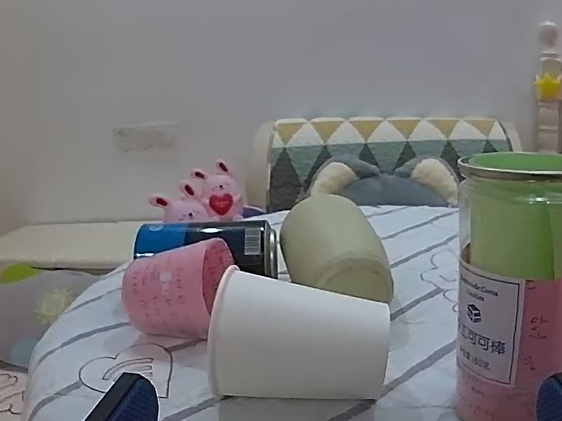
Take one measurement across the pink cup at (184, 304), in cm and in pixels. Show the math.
True size ≈ 6.4 cm
Opposite edges: (169, 251), (196, 342)
Size in the image = √((196 - 169)² + (342 - 251)²) = 95 px
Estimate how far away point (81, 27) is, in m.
1.316
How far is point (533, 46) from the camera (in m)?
1.232
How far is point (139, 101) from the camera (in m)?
1.398
